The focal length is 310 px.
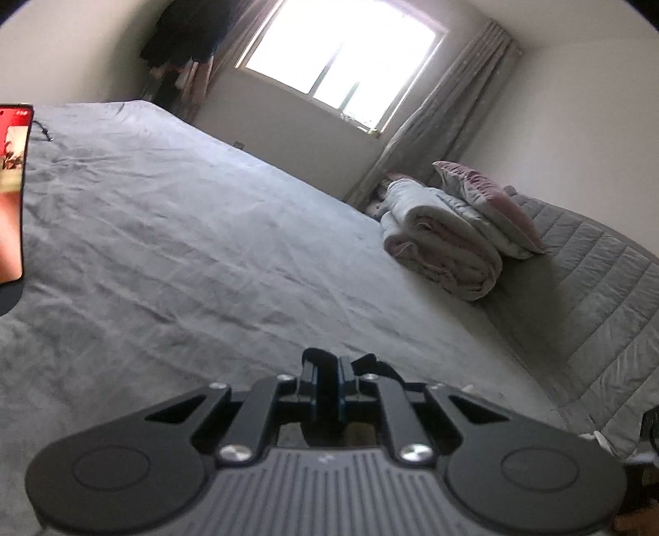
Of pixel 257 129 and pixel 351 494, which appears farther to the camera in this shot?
pixel 257 129

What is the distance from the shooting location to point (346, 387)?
0.108 metres

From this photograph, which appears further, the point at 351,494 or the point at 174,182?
the point at 174,182

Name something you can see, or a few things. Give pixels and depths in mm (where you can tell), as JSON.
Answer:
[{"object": "phone screen", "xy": [10, 193]}, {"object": "rolled quilt", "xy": [440, 243], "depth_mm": 1110}, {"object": "padded headboard", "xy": [597, 297]}, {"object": "pink pillow", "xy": [489, 198], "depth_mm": 1020}, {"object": "garment", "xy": [317, 355]}]

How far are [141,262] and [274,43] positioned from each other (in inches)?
102.01

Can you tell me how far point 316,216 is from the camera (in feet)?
3.367

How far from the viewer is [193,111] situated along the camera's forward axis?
2030 mm

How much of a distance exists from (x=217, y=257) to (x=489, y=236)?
105.4 cm

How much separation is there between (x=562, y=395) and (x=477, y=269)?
1.998 feet

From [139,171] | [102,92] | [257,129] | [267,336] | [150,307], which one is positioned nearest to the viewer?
[150,307]

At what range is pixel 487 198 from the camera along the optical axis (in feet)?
3.355

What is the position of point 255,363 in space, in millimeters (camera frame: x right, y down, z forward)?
(-78, 82, 336)

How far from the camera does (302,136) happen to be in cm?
227.1

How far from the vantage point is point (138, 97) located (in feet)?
5.889

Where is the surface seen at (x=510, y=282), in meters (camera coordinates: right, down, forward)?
(0.810, -0.038, 1.170)

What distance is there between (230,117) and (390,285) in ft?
7.016

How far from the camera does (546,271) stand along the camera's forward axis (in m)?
1.049

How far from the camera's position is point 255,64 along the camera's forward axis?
80.12 inches
